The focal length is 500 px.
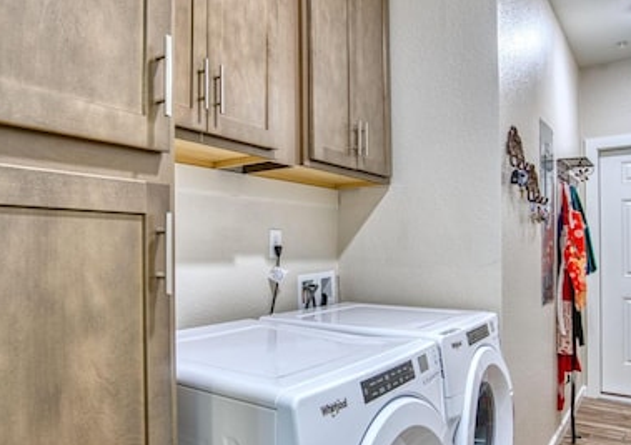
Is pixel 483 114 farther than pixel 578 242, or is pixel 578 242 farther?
pixel 578 242

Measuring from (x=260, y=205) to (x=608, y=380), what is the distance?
11.3ft

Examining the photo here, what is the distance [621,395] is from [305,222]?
3.22 metres

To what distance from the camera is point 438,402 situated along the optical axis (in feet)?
3.98

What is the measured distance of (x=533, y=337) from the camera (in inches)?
97.6

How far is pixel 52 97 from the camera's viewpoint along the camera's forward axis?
67 centimetres

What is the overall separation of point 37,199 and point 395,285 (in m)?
1.75

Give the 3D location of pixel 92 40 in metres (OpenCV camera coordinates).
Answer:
(-0.33, -0.27, 0.73)

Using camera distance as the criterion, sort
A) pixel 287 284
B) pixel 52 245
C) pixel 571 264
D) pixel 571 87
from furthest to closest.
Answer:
pixel 571 87 > pixel 571 264 > pixel 287 284 > pixel 52 245

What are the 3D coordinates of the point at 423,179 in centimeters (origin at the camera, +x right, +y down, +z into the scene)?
(45, -17, 218)

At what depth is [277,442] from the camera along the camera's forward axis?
78 cm

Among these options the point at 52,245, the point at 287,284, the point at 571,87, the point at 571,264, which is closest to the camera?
the point at 52,245

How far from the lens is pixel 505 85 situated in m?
2.14

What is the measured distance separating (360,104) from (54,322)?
159cm

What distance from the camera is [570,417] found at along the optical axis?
3.24 metres

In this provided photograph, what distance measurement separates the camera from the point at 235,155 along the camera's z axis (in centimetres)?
154

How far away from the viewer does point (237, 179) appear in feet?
6.03

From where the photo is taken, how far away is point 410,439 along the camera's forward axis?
108 centimetres

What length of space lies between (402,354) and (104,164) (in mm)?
746

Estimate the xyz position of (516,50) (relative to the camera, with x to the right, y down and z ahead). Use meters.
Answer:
(0.87, -0.74, 2.35)

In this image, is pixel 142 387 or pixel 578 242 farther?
pixel 578 242

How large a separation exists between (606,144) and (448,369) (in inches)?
133
